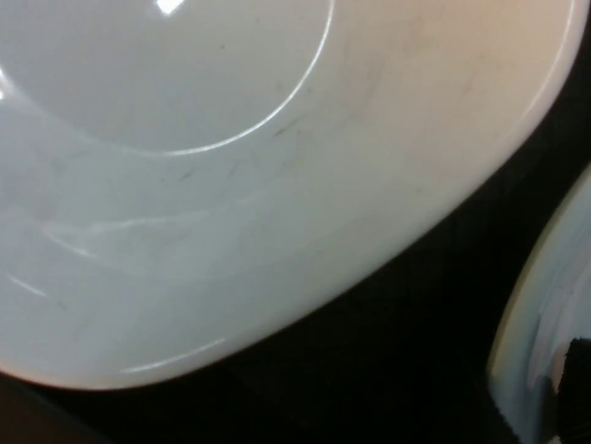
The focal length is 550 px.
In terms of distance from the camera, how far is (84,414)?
97 millimetres

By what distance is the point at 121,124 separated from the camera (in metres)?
0.105

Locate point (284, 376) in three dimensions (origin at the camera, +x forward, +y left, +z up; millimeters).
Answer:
(118, 2, -33)

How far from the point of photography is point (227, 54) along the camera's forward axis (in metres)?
0.103

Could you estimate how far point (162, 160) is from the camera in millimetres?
106

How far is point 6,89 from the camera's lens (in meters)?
0.102

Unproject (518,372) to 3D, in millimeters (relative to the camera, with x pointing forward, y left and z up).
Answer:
(115, -46, -31)

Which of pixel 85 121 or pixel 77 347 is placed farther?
pixel 85 121

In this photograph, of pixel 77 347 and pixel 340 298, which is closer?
pixel 77 347

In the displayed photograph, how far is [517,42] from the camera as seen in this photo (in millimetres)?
85

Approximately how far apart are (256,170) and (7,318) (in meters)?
0.047

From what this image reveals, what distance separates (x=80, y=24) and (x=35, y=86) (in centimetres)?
1.4

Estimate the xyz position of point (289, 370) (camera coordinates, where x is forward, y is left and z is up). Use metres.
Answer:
(0.118, 0.001, -0.032)

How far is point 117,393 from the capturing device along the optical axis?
0.105 meters

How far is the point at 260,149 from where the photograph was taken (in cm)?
10.5

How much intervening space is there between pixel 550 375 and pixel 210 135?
8.9cm

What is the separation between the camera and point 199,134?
0.346 ft

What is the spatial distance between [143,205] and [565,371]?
0.087 meters

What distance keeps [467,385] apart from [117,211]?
67mm

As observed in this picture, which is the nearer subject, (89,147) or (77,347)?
(77,347)
